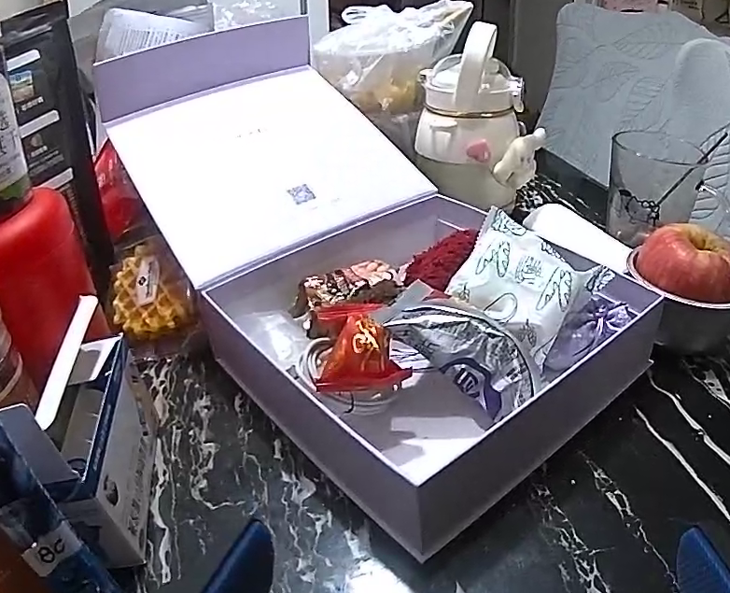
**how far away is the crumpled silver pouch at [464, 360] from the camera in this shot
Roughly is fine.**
33 cm

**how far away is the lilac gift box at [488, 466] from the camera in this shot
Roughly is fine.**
26 cm

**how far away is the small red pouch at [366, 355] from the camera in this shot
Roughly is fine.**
31 cm

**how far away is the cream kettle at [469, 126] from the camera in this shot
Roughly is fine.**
48 cm

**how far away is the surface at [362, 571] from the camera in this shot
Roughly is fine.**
26 cm

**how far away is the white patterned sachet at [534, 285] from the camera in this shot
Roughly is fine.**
35 cm

